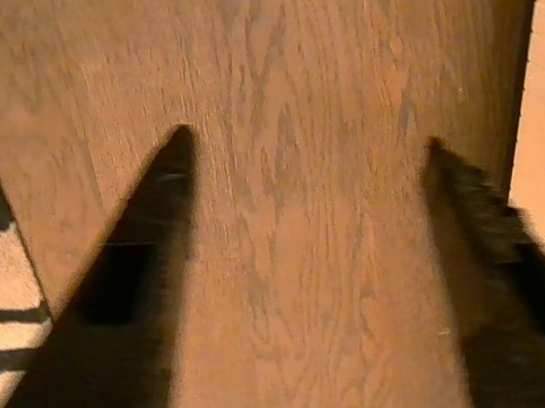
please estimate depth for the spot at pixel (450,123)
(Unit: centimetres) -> Roughly 54.7 centimetres from the viewpoint.
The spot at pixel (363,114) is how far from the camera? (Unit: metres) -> The camera is 0.529 metres from the spot at pixel (363,114).
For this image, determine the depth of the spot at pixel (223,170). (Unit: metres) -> Close to 0.538 metres.
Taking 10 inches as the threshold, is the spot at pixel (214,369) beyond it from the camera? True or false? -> True.
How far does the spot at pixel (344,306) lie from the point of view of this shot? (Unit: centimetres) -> Roughly 64.8 centimetres from the viewpoint.
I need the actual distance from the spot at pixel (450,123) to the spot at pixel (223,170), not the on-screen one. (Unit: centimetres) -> About 22.4 centimetres.
